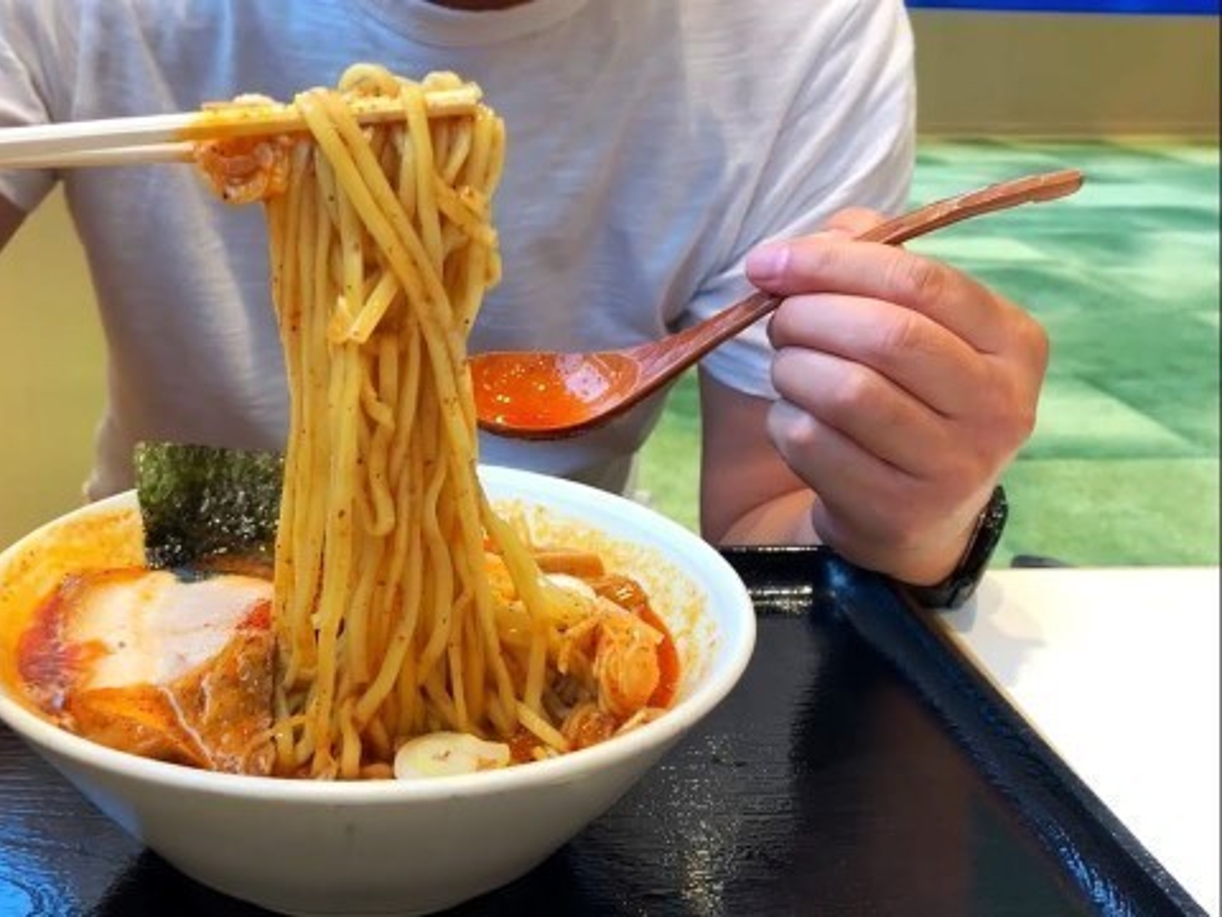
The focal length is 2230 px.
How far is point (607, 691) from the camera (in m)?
0.550
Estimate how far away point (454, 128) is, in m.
0.535
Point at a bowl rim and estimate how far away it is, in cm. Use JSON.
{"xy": [398, 788], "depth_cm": 48.2}
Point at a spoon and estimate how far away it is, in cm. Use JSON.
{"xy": [658, 362], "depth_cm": 67.7}
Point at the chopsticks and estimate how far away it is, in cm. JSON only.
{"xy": [110, 136], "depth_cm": 50.4}
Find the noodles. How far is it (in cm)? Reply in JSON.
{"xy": [395, 447], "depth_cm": 55.1}
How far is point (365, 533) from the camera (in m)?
0.554
